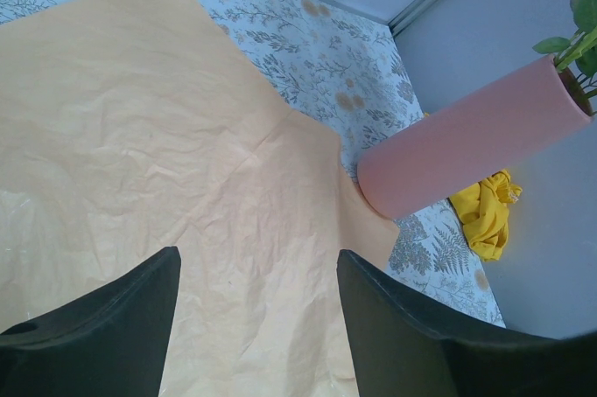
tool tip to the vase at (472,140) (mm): 407
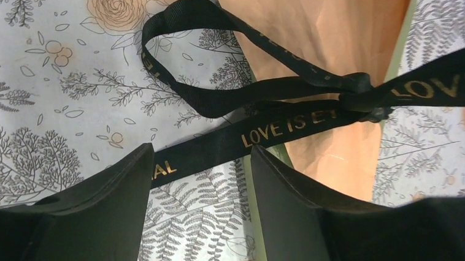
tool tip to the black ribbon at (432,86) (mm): 105
